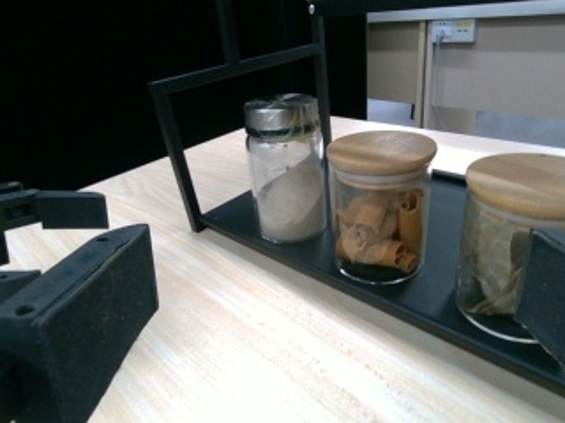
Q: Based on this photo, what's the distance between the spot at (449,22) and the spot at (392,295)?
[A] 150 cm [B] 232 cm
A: A
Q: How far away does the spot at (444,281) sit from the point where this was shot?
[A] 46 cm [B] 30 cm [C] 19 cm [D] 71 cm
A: B
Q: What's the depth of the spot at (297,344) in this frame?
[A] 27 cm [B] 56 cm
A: A
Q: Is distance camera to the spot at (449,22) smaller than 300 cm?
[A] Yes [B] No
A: A
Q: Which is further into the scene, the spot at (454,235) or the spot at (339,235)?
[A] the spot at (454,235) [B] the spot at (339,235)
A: A
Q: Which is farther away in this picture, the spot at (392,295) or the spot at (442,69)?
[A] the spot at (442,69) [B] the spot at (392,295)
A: A
